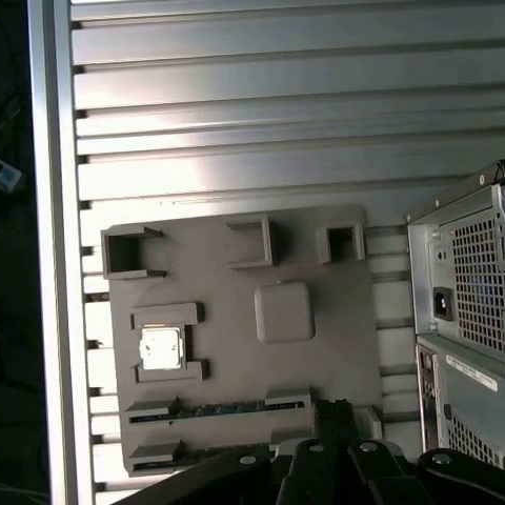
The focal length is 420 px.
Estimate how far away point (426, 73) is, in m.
0.363
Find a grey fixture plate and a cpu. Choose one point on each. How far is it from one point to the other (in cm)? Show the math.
Grey fixture plate: at (217, 317), depth ≈ 34.6 cm
Cpu: at (161, 348), depth ≈ 33.2 cm
Gap across the image ≈ 4.8 cm
Depth gap = 34.6 − 33.2 = 1.4 cm
Straight-line distance = √(gap across the image² + depth gap²) = √(4.8² + 1.4²) = 5.0 cm
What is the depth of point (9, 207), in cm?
116.7
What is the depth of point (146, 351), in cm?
33.1
